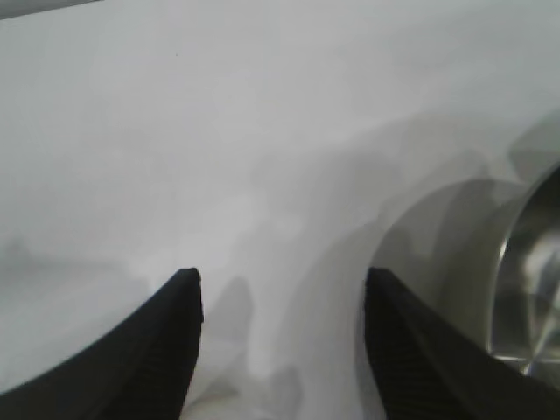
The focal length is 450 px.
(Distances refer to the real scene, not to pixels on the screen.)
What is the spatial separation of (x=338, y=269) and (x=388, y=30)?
17.9cm

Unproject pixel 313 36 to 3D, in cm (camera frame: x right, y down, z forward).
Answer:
(1.9, -10.8, 30.2)

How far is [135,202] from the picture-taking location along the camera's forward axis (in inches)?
9.19

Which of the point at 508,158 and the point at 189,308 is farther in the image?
the point at 508,158

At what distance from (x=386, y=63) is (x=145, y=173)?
18.2 cm

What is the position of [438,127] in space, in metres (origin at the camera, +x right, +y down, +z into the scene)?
(0.106, -0.049, 0.314)

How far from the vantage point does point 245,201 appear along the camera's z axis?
0.829 feet

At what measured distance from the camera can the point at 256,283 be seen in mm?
242

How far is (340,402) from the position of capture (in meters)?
0.238

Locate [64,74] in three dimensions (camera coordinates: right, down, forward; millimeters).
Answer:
(-117, -65, 241)

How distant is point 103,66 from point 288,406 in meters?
0.205

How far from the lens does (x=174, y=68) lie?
263mm

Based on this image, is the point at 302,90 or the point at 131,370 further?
the point at 302,90

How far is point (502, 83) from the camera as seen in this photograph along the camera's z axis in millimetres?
344

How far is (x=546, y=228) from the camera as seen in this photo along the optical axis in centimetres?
26.4

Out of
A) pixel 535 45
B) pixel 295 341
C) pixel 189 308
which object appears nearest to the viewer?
pixel 189 308

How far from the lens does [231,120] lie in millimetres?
265

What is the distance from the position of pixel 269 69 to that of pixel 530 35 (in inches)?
9.15

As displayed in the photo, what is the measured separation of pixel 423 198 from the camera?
0.292m

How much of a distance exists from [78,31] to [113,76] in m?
0.032

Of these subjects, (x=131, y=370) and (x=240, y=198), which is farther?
(x=240, y=198)

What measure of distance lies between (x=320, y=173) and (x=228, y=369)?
121 mm

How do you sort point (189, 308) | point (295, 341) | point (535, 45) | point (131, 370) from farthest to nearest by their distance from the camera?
point (535, 45) → point (295, 341) → point (189, 308) → point (131, 370)
